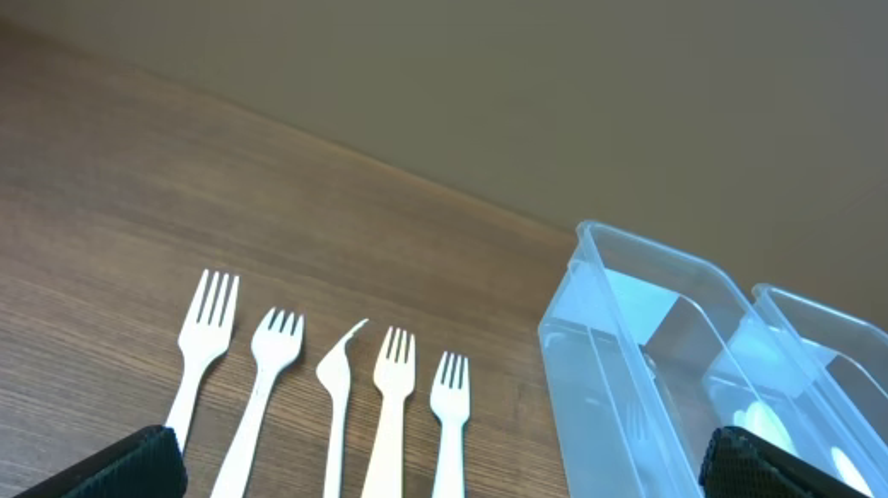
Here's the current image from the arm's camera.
lateral move to align with the white plastic fork seen at (210, 318) ... Left: 144 millimetres.
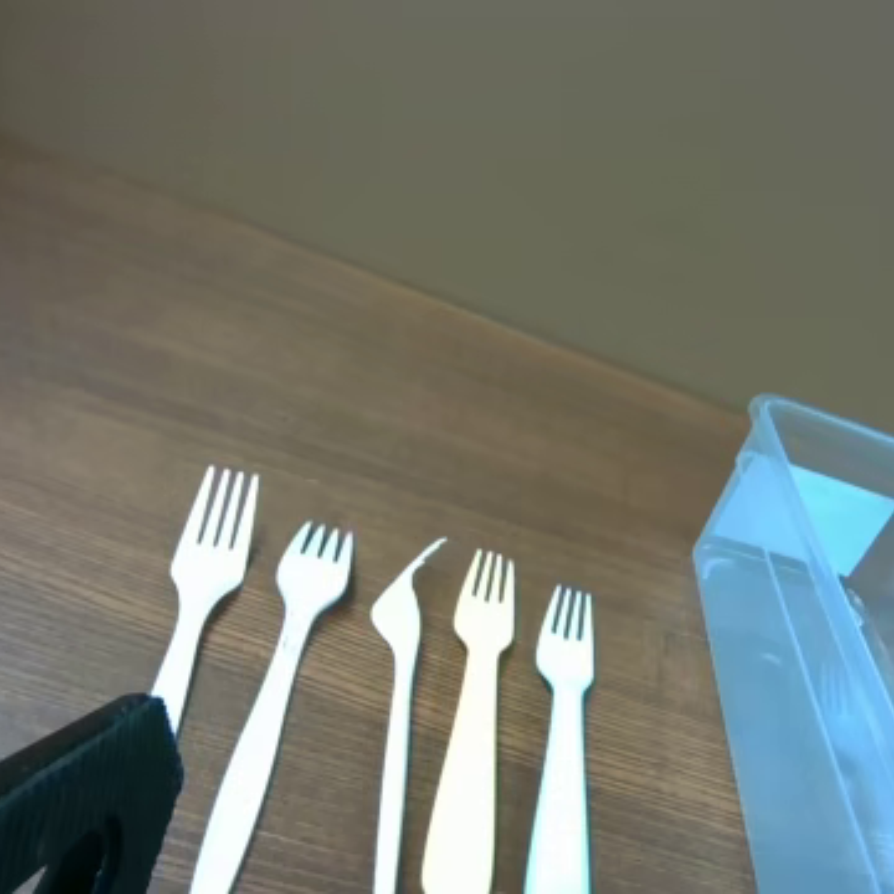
lateral move to align with the white plastic fork seen at (209, 555) ... Left: 142 millimetres.
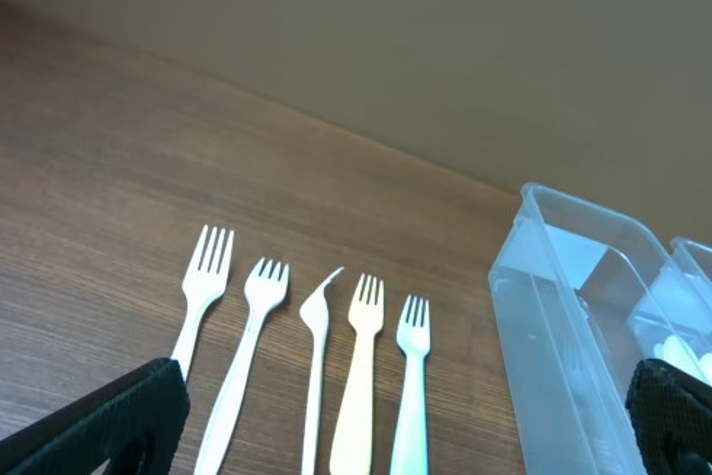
lateral move to align with the white plastic fork seen at (209, 266) ... Left: 144 millimetres.
